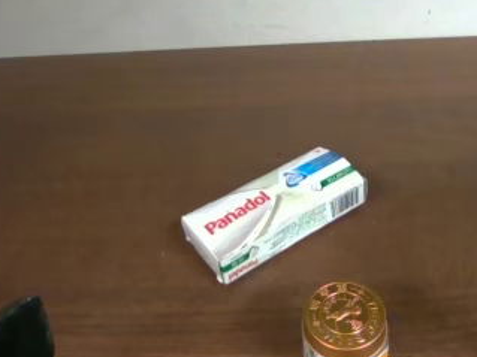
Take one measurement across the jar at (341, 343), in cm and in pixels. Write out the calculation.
Physical size ≈ 3.8 cm
Edge pixels: (304, 343), (388, 343)
Size in pixels = 388 − 304 = 84 px
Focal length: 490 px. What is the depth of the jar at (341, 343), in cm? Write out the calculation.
Distance from the camera = focal length × physical size ÷ size in pixels = 490 × 3.8 ÷ 84 = 22.2 cm
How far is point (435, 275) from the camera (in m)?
0.305
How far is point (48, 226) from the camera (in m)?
0.364
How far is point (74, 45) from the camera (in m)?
0.630
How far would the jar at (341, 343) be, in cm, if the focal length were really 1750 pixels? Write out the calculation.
Distance from the camera = focal length × physical size ÷ size in pixels = 1750 × 3.8 ÷ 84 = 79.2 cm
